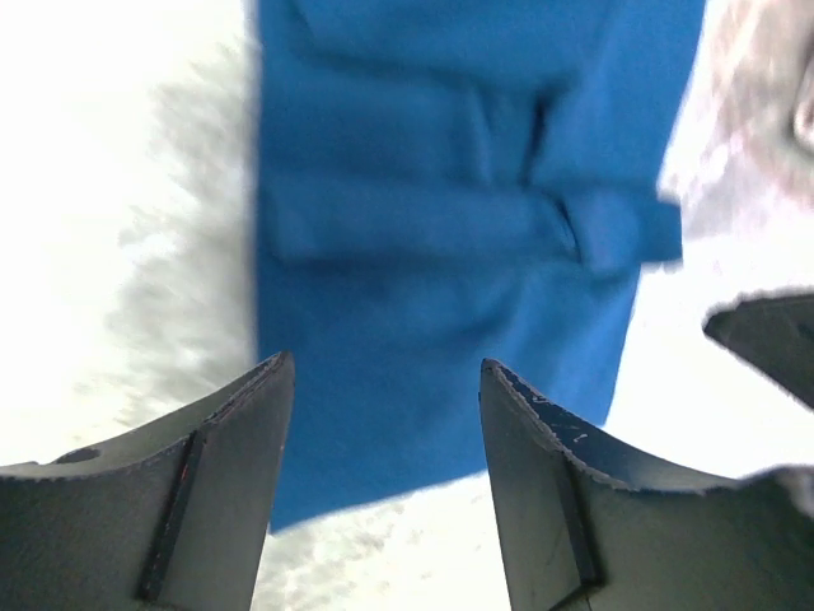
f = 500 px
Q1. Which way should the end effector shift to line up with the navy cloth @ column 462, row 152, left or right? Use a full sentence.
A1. The navy cloth @ column 462, row 152 lies to the gripper's right.

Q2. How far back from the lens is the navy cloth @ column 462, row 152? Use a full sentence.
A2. Looking through the camera, the navy cloth @ column 462, row 152 is about 8.1 inches away.

